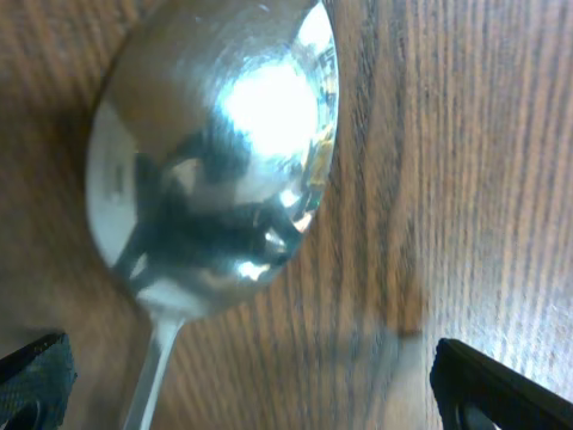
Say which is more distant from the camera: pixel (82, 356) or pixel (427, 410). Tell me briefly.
That would be pixel (427, 410).

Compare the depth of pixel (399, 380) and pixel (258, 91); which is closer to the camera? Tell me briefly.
Pixel (258, 91) is nearer.

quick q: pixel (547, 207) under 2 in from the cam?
nope

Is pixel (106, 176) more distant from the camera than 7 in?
nope

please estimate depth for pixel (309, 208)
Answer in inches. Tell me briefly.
Depth: 3.3 in.

